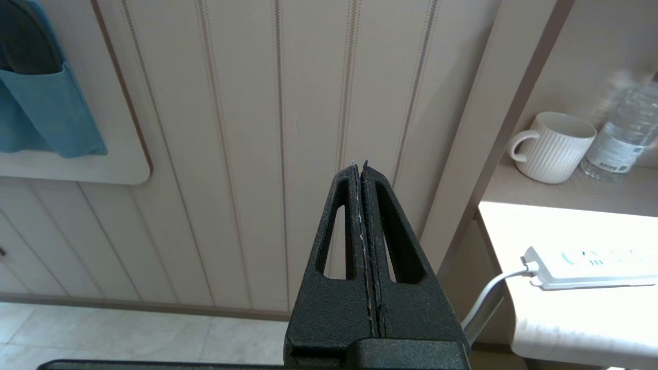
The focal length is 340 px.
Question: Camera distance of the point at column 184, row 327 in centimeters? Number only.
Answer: 94.4

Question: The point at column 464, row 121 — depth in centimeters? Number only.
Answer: 54.1

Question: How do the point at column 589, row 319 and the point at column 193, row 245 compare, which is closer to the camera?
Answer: point at column 589, row 319

